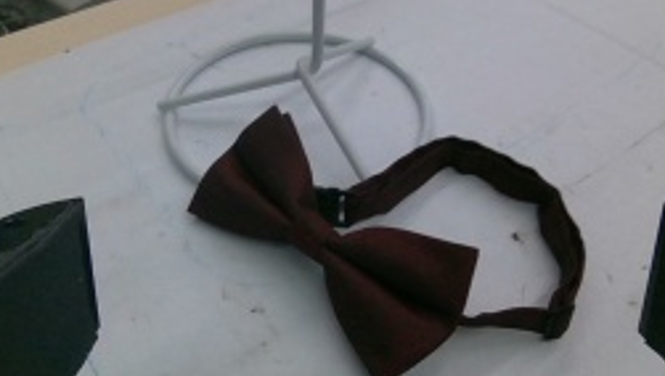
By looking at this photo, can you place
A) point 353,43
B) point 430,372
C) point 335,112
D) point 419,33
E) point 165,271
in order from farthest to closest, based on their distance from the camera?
point 419,33, point 353,43, point 335,112, point 165,271, point 430,372

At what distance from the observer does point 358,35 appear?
13.83 inches

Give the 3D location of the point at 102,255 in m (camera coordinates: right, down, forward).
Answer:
(-0.095, 0.028, 0.233)

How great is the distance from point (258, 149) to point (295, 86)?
86 millimetres

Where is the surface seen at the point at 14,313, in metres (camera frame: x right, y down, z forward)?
(-0.038, 0.015, 0.066)

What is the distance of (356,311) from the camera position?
204 millimetres

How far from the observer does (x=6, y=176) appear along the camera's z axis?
10.21 inches

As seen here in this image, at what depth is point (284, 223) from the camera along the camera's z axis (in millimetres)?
222

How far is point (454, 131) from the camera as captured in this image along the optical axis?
29.5cm

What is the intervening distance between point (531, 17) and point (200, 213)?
0.838 feet

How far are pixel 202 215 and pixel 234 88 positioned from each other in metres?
0.074

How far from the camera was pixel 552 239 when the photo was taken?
24.5 centimetres

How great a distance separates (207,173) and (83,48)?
0.145 meters

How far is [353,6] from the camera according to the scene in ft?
1.229

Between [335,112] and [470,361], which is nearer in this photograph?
[470,361]

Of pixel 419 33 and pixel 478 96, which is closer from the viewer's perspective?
pixel 478 96

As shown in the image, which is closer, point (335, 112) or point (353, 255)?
point (353, 255)

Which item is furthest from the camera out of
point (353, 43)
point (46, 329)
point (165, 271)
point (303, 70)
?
point (353, 43)

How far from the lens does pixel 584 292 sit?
0.760 feet

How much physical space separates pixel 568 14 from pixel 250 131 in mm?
246

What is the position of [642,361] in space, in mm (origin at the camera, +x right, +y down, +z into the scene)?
(113, 63, 212)

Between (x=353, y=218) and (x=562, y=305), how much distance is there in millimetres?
88

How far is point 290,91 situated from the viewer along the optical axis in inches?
12.31
